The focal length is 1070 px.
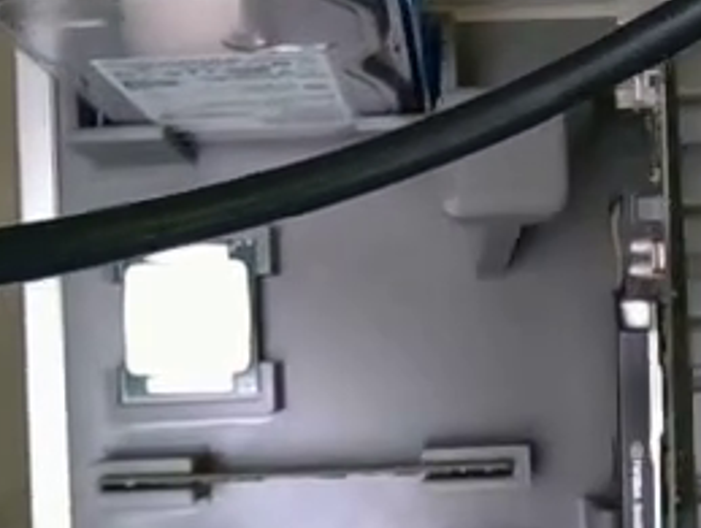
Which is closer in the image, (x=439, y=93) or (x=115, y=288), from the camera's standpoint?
(x=439, y=93)

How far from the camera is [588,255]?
36.7 cm

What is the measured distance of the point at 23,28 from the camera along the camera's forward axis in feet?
0.883

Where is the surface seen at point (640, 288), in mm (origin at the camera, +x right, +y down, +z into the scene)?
(82, 7, 293)

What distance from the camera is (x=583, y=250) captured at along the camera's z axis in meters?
0.367

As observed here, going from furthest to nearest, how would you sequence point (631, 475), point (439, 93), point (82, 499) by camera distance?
1. point (82, 499)
2. point (439, 93)
3. point (631, 475)

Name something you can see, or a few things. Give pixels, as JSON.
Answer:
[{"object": "cable", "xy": [420, 150]}]

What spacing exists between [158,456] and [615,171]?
0.187 m

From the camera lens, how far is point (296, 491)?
1.216ft

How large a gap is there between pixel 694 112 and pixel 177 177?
7.31 inches

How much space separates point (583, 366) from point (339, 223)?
0.099 metres

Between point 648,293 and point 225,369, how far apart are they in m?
0.147

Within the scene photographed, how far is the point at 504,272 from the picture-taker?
36.7 cm

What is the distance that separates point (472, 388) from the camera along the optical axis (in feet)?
1.204

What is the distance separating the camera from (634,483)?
0.288m

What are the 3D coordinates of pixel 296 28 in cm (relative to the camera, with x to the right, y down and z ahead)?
(-1.2, -5.7, 26.9)

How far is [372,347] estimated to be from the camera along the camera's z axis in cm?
37.3
